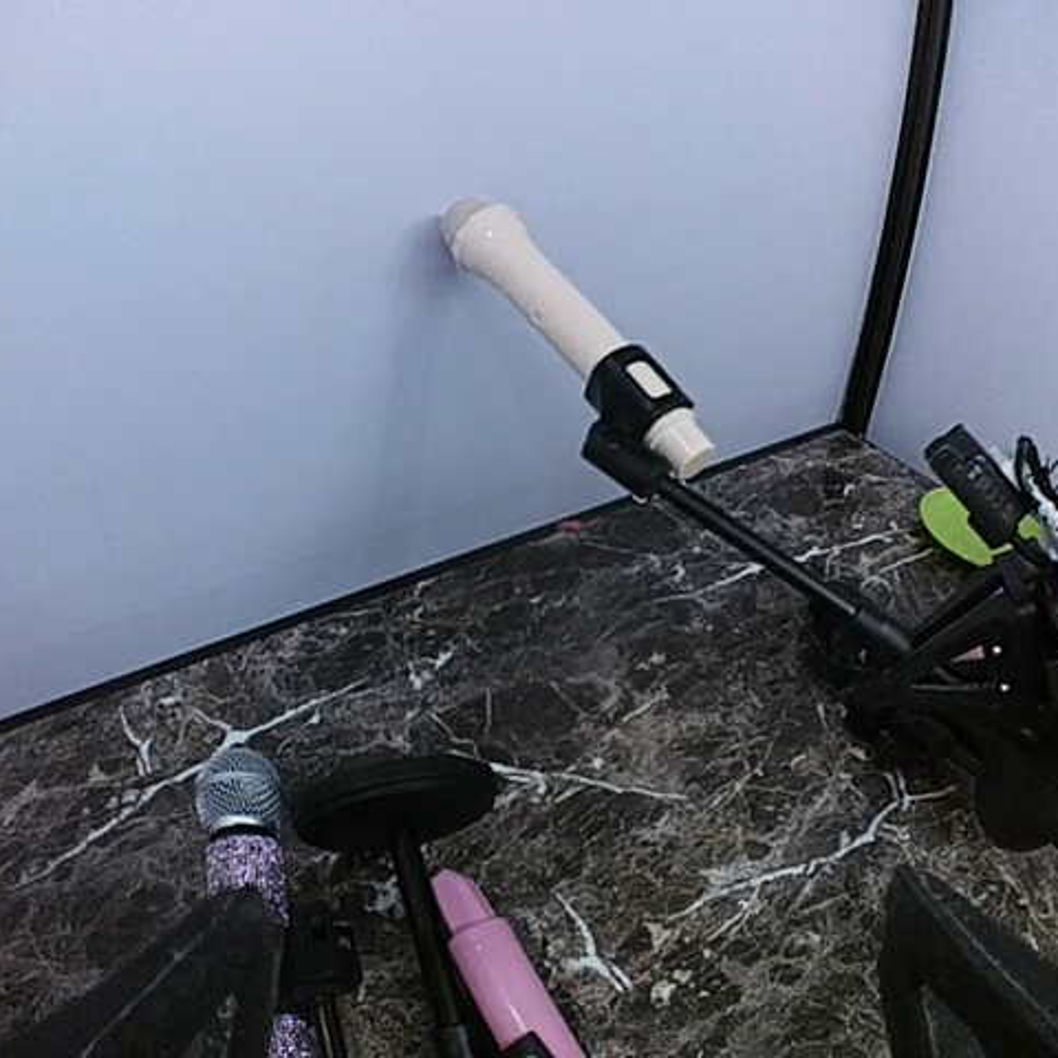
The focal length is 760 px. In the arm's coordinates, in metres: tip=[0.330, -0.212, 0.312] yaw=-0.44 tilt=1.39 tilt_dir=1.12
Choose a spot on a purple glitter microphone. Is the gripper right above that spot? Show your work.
Purple glitter microphone: at (239, 783)
Spot straight below the gripper: below the picture
Error right in the picture ~ -0.158 m
Error up in the picture ~ 0.170 m
Picture right, in the arm's axes = (cos(yaw), sin(yaw)) = (cos(-0.44), sin(-0.44)) = (0.905, -0.426)
Picture up, in the arm's axes = (-sin(yaw), cos(yaw)) = (0.426, 0.905)
Move = error right * picture right + error up * picture up = -0.158 * (0.905, -0.426) + 0.170 * (0.426, 0.905) = (-0.071, 0.221) m
New position = tip + move = (0.330, -0.212) + (-0.071, 0.221) = (0.259, 0.009) m
Distance to move = sqrt((-0.071)**2 + 0.221**2) = 0.232 m
Lined up (within 0.02 m)? 0.232 >= 0.02, so no
